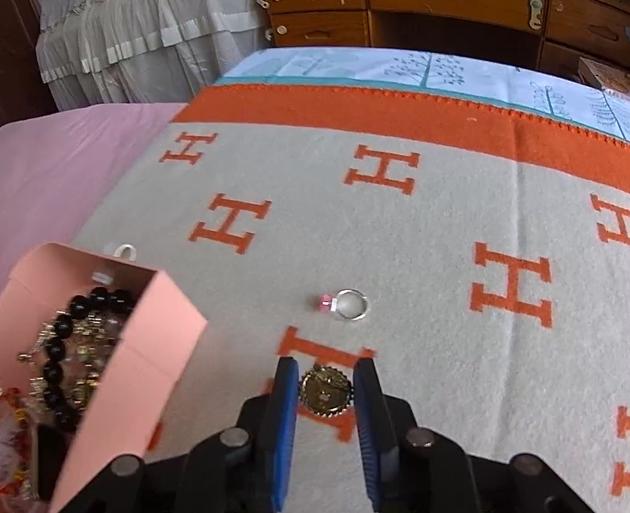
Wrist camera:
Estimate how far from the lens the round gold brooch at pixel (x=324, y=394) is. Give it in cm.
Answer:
Approx. 12.0 cm
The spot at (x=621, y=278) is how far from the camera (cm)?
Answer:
Approx. 15.4 cm
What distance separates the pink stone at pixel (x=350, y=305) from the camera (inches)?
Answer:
Approx. 6.9 in
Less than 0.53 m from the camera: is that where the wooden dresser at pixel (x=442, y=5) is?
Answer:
Nope
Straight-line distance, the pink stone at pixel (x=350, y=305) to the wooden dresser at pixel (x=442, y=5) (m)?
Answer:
Approx. 0.958 m
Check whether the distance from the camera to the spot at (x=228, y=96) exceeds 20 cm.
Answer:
Yep
